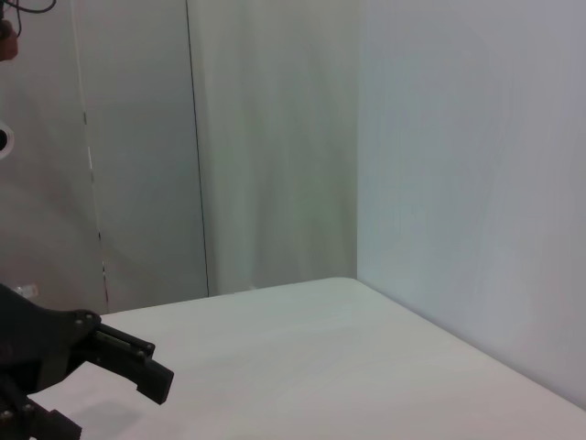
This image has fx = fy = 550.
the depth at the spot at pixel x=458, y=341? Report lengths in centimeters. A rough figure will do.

Approximately 62 centimeters.

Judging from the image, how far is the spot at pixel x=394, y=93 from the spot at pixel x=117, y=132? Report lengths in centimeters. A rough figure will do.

They're about 92 centimeters apart.

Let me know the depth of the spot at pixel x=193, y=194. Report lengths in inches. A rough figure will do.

The camera is 60 inches from the spot at pixel x=193, y=194.

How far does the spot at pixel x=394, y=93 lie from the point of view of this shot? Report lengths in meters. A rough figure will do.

The depth is 0.70 meters.

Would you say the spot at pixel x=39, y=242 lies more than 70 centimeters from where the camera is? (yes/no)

yes

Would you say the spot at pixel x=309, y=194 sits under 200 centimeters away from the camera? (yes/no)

yes

